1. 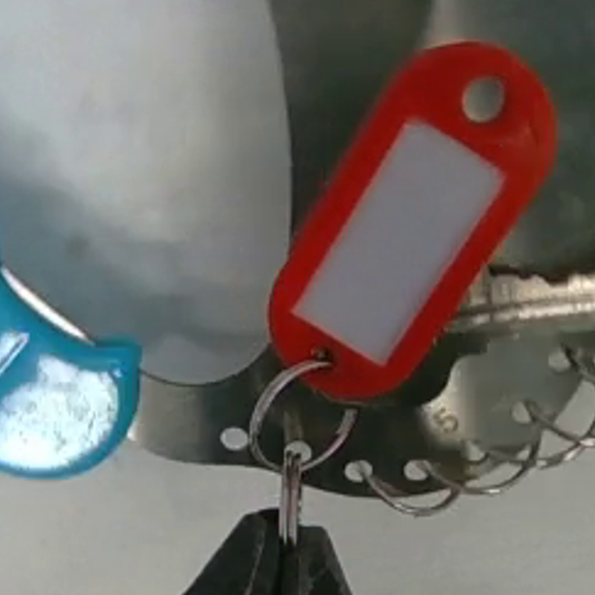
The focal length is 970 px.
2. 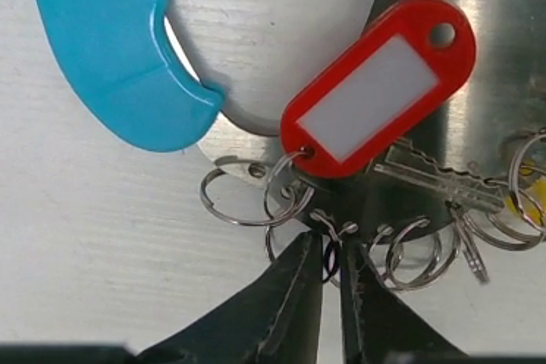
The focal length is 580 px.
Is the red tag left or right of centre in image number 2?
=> Right.
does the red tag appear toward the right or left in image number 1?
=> Right.
